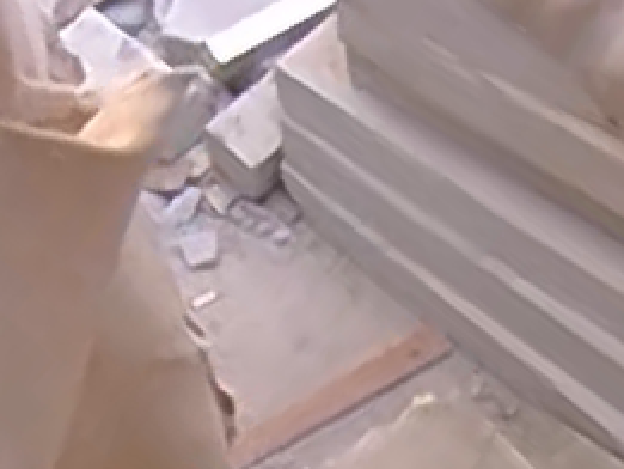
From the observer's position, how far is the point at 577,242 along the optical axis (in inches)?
54.81

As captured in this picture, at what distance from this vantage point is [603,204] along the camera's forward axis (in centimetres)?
131.9

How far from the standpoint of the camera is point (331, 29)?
1.501 metres

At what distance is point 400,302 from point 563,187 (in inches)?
13.16

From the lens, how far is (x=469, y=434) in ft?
4.782

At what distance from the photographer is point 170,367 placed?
803 mm

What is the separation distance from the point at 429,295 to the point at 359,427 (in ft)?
0.528

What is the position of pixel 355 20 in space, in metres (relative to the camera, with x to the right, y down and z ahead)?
(0.040, -0.198, 1.418)

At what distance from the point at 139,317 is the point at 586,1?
14.49 inches

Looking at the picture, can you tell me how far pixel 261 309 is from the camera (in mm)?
1684

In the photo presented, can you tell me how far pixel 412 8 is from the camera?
1334mm

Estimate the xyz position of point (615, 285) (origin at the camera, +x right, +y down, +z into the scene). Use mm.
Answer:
(277, 47, 1381)

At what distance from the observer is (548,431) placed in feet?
5.013

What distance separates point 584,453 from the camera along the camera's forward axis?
1494mm

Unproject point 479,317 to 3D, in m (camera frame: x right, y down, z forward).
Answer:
(0.170, 0.084, 1.549)
